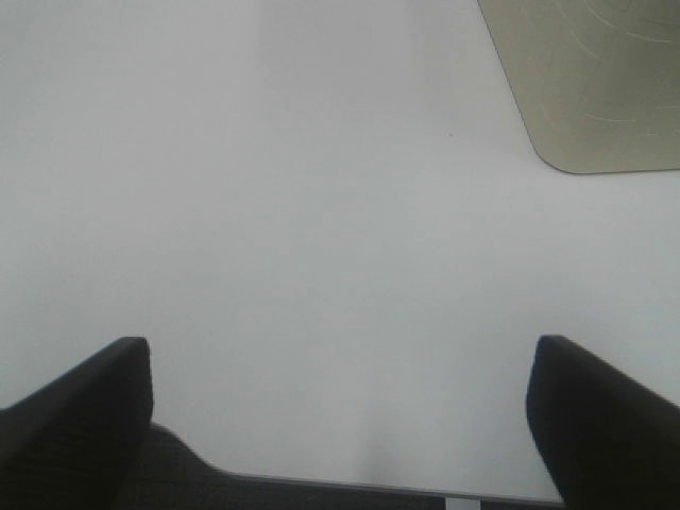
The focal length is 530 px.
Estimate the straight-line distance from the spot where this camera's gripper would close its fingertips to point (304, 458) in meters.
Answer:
0.207

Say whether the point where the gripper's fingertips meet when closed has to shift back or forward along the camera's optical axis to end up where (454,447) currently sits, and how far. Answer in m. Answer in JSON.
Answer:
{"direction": "forward", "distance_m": 0.186}

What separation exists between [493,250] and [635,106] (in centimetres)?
12.9

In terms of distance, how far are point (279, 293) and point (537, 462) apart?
0.605 ft

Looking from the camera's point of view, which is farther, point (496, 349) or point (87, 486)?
point (496, 349)

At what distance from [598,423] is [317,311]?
0.870 ft

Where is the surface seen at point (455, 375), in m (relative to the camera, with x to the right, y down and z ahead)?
(0.071, 0.086, 0.329)

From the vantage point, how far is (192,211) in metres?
0.394

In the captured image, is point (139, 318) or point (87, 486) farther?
point (139, 318)

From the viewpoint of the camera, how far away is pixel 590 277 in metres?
0.365

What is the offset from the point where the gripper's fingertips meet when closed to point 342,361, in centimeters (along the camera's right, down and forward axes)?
(0.1, 4.7, 21.3)

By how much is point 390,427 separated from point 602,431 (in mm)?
234

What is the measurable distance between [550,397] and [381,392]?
0.222 metres

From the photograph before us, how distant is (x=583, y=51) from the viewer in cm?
33.9

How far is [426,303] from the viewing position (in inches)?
13.96

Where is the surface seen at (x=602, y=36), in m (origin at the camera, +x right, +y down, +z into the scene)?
(0.157, -0.119, 0.320)

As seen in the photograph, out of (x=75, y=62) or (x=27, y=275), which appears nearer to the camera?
(x=27, y=275)

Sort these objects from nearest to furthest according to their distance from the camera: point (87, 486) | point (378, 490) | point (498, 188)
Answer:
point (87, 486)
point (378, 490)
point (498, 188)

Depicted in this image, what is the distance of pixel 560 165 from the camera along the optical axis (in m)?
0.409

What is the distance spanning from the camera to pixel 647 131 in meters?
0.370

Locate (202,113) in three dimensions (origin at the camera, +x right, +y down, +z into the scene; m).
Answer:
(-0.116, -0.104, 0.448)

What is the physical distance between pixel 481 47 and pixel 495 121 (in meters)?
0.093

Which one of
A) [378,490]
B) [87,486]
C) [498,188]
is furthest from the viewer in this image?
[498,188]

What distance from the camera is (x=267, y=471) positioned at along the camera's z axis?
30.0 centimetres

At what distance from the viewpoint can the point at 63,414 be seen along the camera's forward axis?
0.085m

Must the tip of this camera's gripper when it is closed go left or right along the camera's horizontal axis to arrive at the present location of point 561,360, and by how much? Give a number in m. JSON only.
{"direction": "right", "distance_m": 0.044}

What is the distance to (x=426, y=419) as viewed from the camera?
1.033 ft
